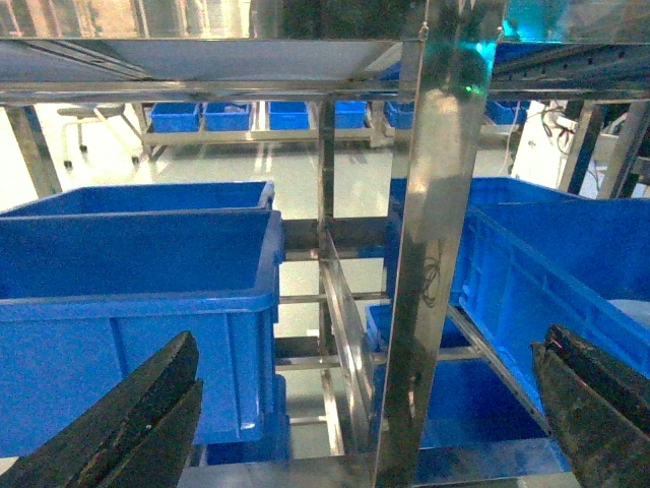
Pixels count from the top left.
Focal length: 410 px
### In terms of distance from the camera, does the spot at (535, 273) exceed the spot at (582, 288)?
Yes.

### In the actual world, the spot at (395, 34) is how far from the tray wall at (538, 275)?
Approximately 34.2 cm.

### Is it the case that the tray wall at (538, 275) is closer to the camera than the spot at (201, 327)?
No.

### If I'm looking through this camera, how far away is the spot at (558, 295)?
Approximately 41.2 cm.

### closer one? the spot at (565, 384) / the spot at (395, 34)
The spot at (565, 384).

